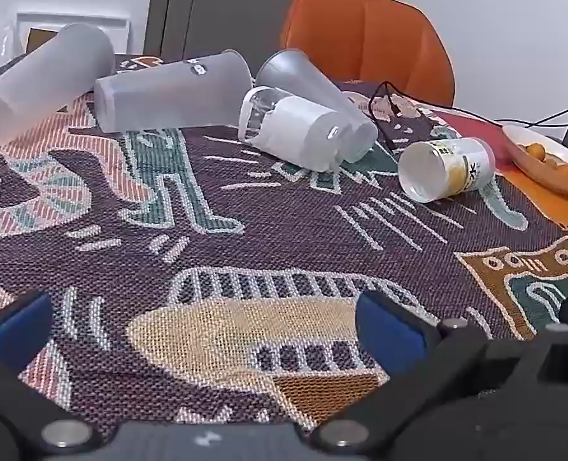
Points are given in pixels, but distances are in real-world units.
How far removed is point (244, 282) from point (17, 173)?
21.3cm

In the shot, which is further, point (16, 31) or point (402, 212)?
point (16, 31)

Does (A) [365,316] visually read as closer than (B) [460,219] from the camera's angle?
Yes

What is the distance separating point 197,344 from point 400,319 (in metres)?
0.176

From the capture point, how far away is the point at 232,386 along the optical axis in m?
0.252

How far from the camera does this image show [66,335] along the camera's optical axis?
239 millimetres

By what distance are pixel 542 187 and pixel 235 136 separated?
1.646 feet

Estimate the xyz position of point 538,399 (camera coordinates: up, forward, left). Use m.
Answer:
(-0.029, 0.068, -0.043)

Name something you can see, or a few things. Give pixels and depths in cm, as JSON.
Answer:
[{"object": "patterned cloth", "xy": [211, 203], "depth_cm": 39.4}, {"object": "orange chair", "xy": [367, 41], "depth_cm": 105.9}, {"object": "yellow lemon-print cup", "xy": [447, 168], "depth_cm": 45.6}]

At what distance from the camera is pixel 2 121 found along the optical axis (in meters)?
0.359

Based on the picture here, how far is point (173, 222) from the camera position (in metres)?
0.358

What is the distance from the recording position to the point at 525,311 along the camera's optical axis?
1.243ft

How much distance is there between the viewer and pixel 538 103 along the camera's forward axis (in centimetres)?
111.2

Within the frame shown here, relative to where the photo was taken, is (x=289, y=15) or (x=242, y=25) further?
(x=242, y=25)

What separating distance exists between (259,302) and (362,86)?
24.13 inches

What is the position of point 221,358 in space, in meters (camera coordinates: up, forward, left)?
(-0.074, 0.266, 0.034)

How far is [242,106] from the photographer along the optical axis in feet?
1.640

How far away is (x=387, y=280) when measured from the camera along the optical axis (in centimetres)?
37.1
